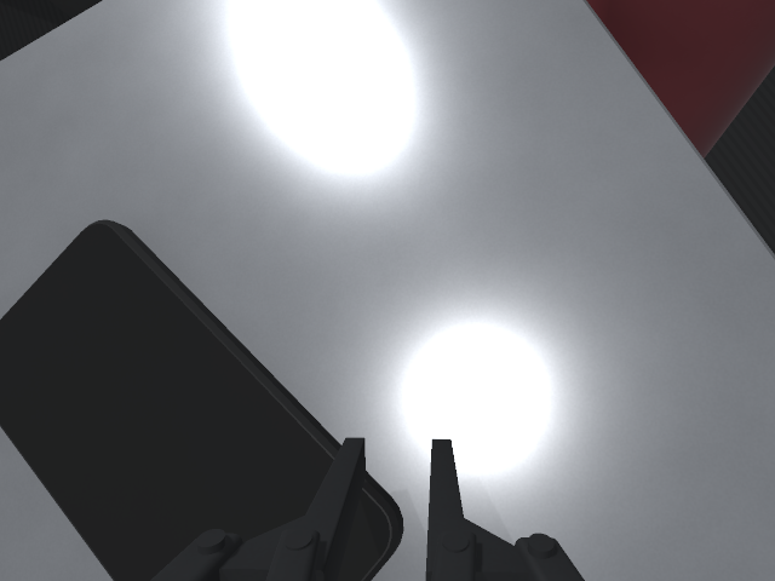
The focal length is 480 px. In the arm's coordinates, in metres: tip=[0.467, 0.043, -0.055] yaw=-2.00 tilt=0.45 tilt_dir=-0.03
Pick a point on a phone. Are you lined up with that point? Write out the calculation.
Phone: pixel (156, 414)
Spot straight below the gripper: (408, 452)
Error right in the picture ≈ -0.075 m
Error up in the picture ≈ 0.008 m
Picture right, in the arm's axes = (cos(yaw), sin(yaw)) = (cos(-2.00), sin(-2.00)) = (-0.416, -0.909)
Picture up, in the arm's axes = (-sin(yaw), cos(yaw)) = (0.909, -0.416)
Move = error right × picture right + error up × picture up = -0.075 × (-0.416, -0.909) + 0.008 × (0.909, -0.416) = (0.038, 0.065) m
Target = tip + move = (0.467, 0.043) + (0.038, 0.065) = (0.505, 0.108) m
Distance to move = √(0.038² + 0.065²) = 0.075 m
Lined up (within 0.02 m)? 0.075 ≥ 0.02, so no
